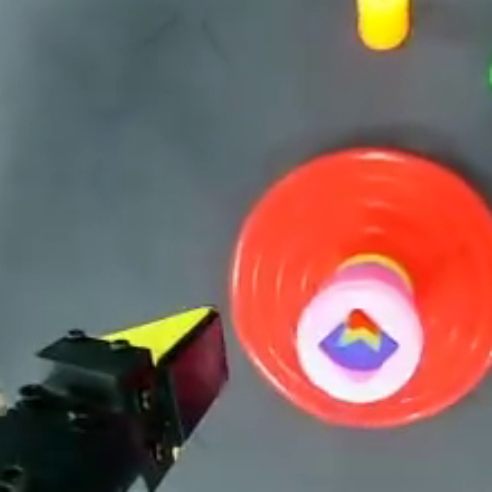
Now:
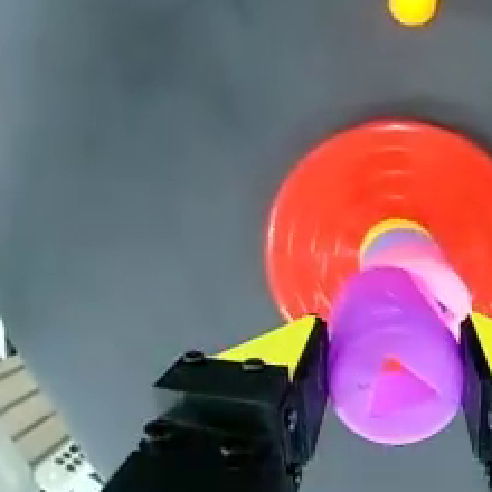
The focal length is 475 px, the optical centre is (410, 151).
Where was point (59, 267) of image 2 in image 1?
[32, 298]
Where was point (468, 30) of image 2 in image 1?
[444, 53]
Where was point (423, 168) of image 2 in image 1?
[395, 198]
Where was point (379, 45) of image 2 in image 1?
[350, 72]
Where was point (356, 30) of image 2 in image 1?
[328, 56]
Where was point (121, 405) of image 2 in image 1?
hidden
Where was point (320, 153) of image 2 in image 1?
[287, 183]
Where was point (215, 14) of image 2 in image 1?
[185, 42]
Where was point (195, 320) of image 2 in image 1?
hidden
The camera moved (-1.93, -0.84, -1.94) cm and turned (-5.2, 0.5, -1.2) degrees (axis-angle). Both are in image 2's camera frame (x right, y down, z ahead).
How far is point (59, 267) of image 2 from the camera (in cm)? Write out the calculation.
Same point in image 1: (32, 298)
Lens distortion: too large to triangulate
Depth ≈ 29.8 cm
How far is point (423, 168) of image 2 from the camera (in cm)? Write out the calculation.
Same point in image 1: (395, 198)
Lens distortion: small
Without the rotation = (395, 198) rotated by (5.2, -0.5, 1.2) degrees = (390, 154)
Disparity in x = 390 - 423 = -33 px
Pixels from centre = 390 - 410 = -20 px
Depth = (focal length * move right - pixels from centre * move ahead) / disparity = (475 * (-1.93) - (-20) * (-1.94)) / (-33) = (-916.75 - 38.8) / (-33) = -955.55 / (-33) = 29.0 cm
